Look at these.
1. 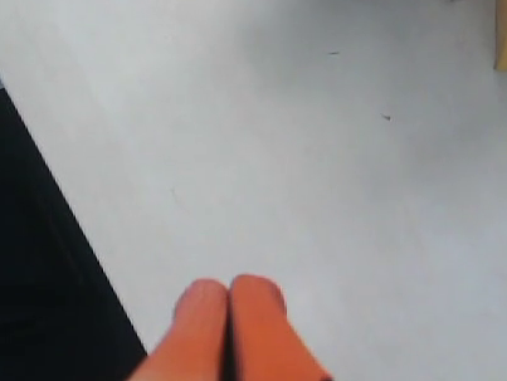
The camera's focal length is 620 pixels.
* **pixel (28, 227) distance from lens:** 45.4 centimetres
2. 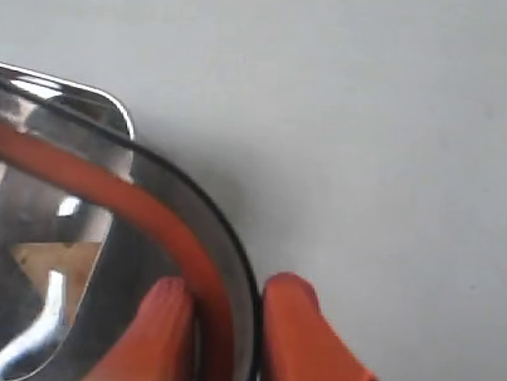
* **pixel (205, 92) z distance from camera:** 36.1 centimetres
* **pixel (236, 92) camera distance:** 35.3 centimetres
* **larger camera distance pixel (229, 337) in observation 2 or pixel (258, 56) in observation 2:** Pixel (258, 56) in observation 2
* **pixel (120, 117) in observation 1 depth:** 31.0 centimetres
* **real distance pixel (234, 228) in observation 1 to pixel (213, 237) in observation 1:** 1.2 centimetres
